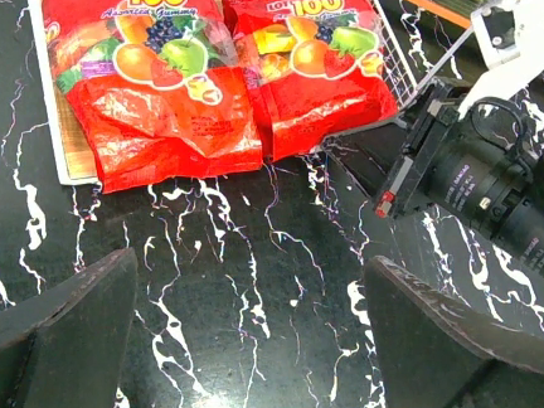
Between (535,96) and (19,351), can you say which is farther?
(535,96)

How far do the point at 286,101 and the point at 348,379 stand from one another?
8.82 inches

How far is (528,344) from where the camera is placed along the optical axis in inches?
3.31

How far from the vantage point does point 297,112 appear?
0.383 metres

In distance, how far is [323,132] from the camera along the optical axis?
40.1cm

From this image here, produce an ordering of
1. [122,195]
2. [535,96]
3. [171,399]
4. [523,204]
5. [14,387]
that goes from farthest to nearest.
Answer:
[535,96] > [122,195] > [171,399] > [523,204] > [14,387]

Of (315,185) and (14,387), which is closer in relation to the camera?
(14,387)

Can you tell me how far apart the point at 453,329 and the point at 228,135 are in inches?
11.82

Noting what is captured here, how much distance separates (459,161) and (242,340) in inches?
7.96

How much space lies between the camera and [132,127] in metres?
0.350

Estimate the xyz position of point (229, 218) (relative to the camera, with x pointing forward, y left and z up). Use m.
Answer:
(0.413, 0.036, -0.012)

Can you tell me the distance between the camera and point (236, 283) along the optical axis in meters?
0.391

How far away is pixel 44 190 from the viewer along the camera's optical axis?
37.6cm

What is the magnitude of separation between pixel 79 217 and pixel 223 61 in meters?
0.166

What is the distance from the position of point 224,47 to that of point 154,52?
0.057 m

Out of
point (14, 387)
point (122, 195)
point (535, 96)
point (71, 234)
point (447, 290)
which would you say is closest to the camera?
point (14, 387)

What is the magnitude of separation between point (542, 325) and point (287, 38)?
352 millimetres

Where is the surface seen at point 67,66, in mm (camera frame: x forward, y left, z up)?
(357, 152, 102)

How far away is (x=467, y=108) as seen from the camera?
310mm

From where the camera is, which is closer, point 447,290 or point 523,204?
point 523,204

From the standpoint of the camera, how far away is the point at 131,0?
38.0cm

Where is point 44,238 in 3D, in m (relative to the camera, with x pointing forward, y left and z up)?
(0.361, 0.170, -0.026)

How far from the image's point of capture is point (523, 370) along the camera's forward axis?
0.067m
